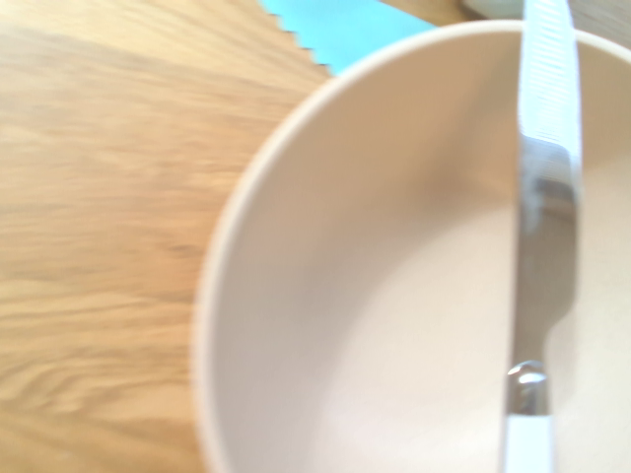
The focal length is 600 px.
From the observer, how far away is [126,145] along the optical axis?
203 mm

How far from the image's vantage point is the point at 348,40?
231mm

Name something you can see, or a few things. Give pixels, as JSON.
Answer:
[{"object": "knife", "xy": [529, 448]}, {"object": "bowl", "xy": [287, 296]}]

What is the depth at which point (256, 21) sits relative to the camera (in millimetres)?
217

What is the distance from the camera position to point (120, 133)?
0.203m

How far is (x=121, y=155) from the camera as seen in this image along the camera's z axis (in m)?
0.203

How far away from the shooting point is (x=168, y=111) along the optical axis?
20.7cm

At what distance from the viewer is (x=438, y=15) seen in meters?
0.240
